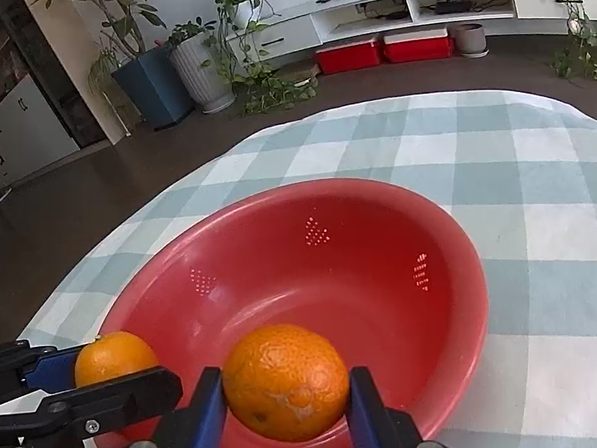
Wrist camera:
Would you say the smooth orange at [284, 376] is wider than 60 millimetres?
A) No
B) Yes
A) No
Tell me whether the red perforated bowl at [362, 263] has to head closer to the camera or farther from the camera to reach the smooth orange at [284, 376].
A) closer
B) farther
A) closer
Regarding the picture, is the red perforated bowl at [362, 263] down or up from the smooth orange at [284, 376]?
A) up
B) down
A) up
